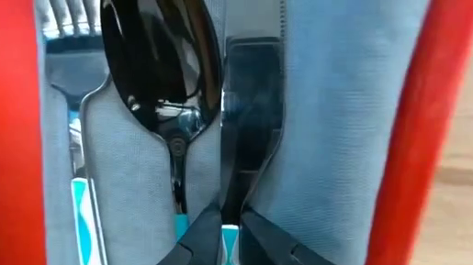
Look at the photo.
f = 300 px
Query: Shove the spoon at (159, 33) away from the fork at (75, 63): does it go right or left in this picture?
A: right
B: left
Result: A
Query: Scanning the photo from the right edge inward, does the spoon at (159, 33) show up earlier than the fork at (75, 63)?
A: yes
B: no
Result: A
